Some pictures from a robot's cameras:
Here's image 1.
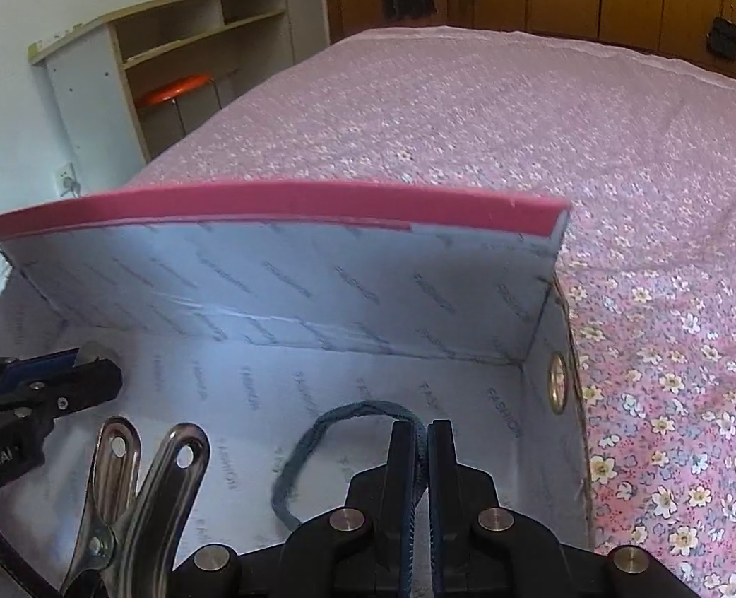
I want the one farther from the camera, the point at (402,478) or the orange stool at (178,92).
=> The orange stool at (178,92)
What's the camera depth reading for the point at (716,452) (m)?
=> 0.126m
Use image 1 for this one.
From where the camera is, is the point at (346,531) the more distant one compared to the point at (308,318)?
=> No
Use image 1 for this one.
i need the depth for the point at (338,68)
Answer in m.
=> 0.678m
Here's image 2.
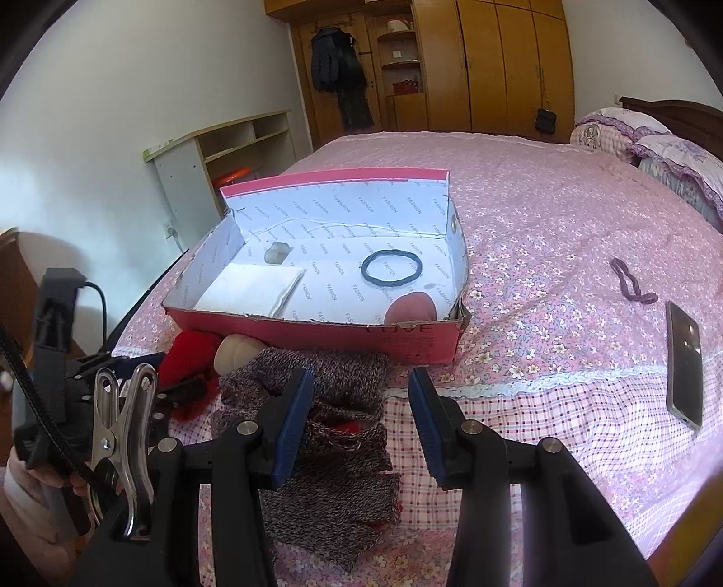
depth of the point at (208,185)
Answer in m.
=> 1.160m
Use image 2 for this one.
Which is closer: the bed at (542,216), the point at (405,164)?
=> The bed at (542,216)
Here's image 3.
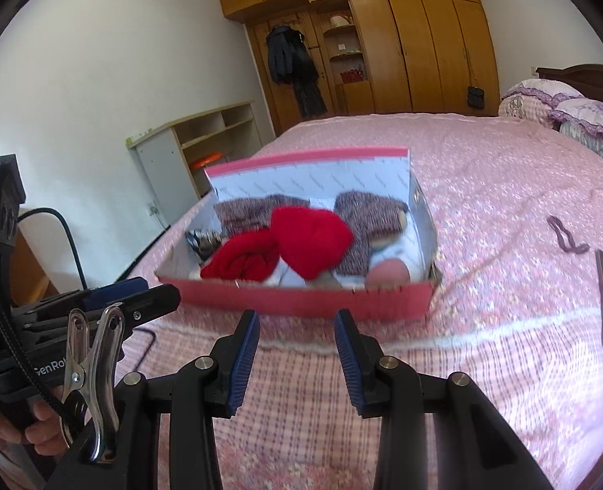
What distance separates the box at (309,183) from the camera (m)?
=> 0.313m
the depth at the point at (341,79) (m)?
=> 2.589m
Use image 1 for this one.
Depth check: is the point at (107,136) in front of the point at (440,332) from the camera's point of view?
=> No
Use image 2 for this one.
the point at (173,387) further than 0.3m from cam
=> No
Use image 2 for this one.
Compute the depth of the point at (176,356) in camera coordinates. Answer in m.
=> 0.195m
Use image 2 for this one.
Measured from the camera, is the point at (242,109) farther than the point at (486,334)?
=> Yes
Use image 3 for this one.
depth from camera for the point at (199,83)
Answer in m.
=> 1.771m
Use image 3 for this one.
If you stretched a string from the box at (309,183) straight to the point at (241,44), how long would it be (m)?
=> 3.423m
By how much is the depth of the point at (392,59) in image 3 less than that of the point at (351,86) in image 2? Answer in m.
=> 0.341m
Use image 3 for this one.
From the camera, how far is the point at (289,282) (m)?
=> 0.254m
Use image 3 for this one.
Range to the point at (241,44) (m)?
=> 2.401m
